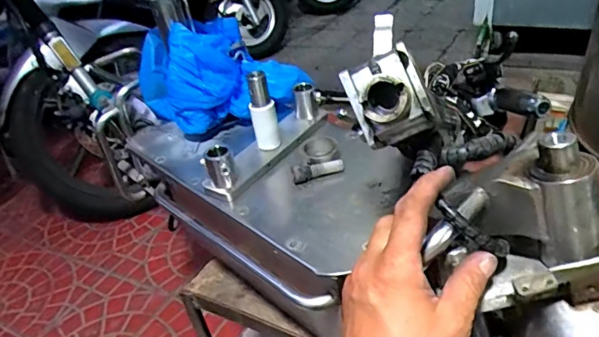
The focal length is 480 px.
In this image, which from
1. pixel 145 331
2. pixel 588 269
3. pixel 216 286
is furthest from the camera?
pixel 145 331

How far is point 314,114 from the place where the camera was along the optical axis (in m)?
0.687

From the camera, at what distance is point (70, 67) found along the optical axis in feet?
4.711

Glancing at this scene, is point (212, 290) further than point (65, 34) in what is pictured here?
No

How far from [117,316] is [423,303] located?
3.513ft

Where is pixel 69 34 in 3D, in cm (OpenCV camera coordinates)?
(-67.9, -39.5, 141.9)

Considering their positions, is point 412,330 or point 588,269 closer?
point 412,330

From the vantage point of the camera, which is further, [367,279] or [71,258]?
[71,258]

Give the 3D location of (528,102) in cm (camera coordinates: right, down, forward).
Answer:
(31.2, -8.9, 65.3)

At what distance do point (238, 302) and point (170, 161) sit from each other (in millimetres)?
216

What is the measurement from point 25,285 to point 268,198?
1.115 meters

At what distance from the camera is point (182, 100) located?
645mm

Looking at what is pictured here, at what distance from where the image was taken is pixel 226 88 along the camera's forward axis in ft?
2.212

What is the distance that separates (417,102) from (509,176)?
0.291 feet

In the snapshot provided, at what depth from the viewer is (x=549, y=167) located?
1.111 ft

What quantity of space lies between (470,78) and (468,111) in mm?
56

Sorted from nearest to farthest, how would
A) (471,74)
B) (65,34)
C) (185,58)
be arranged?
(185,58), (471,74), (65,34)

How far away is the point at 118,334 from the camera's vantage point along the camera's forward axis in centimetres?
115.3

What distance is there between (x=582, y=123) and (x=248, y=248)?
82.0 cm

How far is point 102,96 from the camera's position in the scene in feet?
2.794

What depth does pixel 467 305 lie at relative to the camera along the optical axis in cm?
32.0

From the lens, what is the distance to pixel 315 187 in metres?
0.580

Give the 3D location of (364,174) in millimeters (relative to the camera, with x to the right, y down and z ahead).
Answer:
(77, 7, 572)
